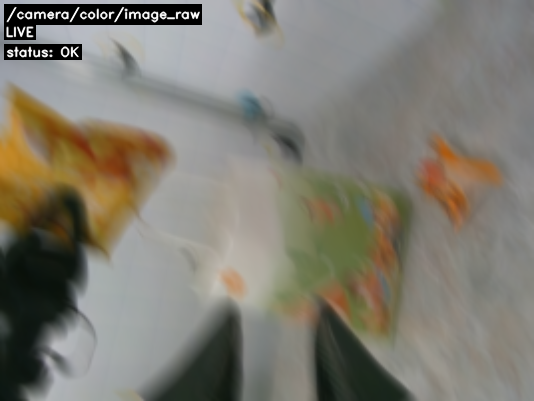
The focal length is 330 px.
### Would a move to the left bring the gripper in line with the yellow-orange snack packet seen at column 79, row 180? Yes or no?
yes

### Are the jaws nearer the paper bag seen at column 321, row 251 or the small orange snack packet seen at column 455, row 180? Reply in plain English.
The paper bag is closer.

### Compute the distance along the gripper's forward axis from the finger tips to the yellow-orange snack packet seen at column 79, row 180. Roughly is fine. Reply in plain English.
It's 7 inches.

